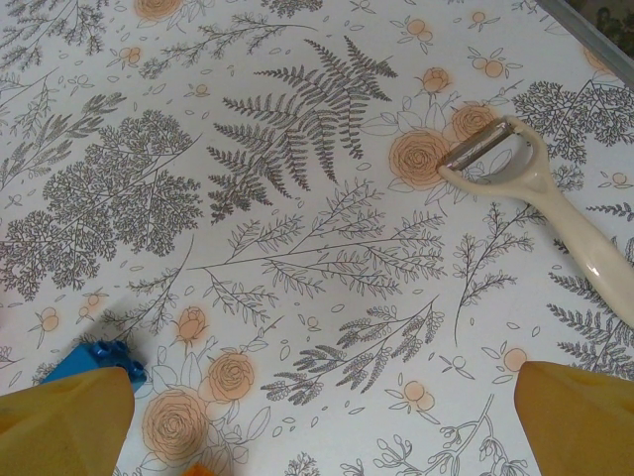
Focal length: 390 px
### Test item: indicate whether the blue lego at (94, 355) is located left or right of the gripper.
left

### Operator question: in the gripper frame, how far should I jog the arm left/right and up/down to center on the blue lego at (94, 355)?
left 12.0 cm, down 7.1 cm

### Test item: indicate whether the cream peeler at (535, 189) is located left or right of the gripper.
right

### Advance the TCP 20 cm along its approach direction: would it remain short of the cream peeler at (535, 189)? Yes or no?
no

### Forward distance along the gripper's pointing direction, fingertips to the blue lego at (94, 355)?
9.0 cm

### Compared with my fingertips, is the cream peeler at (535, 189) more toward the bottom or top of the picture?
top

